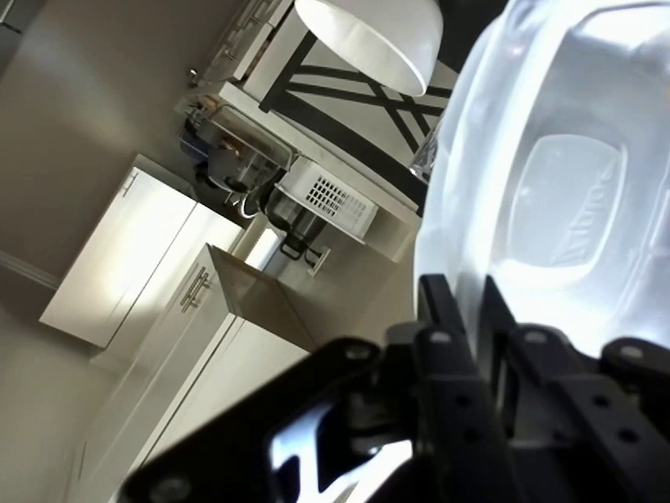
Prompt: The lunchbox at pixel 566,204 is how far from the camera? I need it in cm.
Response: roughly 20.5 cm

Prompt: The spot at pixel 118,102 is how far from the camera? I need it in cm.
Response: roughly 383.6 cm

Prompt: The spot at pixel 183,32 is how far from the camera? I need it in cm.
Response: roughly 383.6 cm

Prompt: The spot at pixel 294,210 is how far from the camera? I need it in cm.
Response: roughly 191.7 cm

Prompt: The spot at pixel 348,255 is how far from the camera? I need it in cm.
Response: roughly 212.6 cm

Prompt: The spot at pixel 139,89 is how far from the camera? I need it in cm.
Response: roughly 384.4 cm

